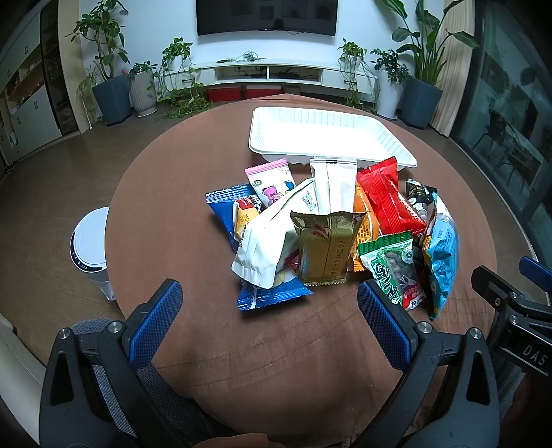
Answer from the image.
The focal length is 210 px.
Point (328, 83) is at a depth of 5.9 ft.
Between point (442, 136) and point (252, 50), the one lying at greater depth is point (442, 136).
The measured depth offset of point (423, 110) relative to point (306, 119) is 3.9 ft.
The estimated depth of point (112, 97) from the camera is 5.2 ft.
